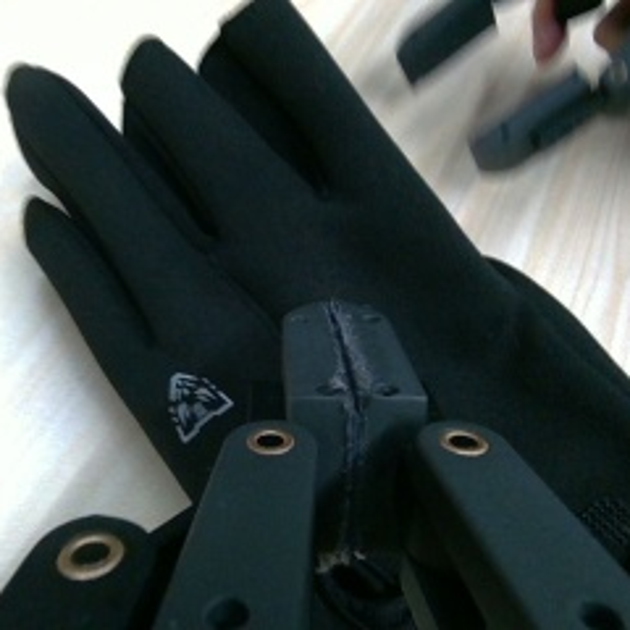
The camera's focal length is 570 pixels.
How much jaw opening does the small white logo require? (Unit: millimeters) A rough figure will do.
The breadth of the small white logo is about 12mm.
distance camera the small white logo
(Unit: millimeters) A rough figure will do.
Looking through the camera, the small white logo is about 136mm away.
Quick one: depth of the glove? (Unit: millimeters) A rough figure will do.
The glove has a depth from the camera of 179mm.
